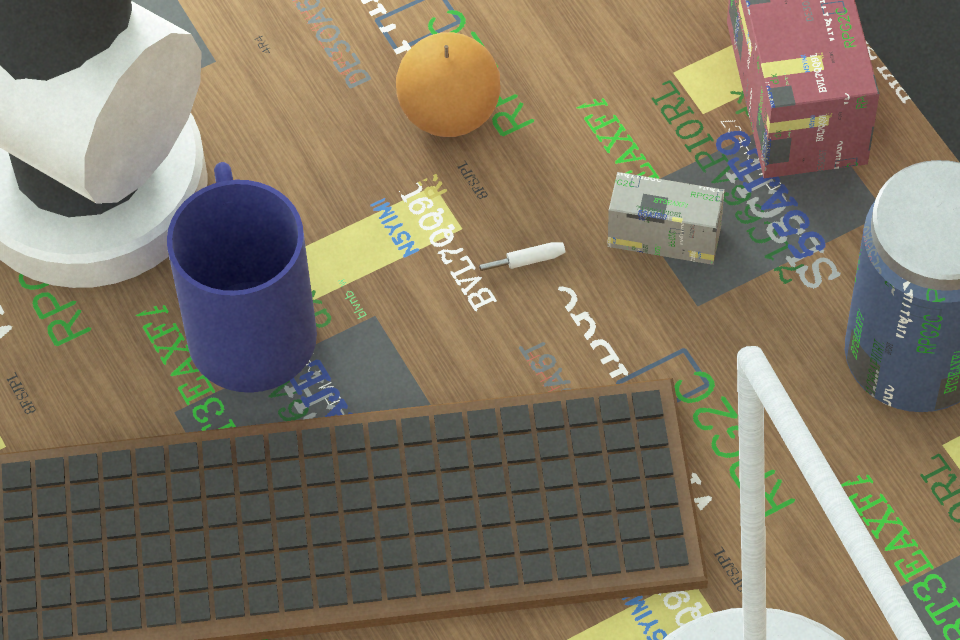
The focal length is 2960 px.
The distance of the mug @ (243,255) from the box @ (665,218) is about 0.25 m.
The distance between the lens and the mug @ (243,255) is 1.73 m.
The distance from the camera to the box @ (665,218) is 1.73 m.
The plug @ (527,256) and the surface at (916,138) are 0.25 m apart.
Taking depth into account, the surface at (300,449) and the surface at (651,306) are 0.23 m apart.
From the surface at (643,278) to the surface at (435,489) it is 0.19 m.
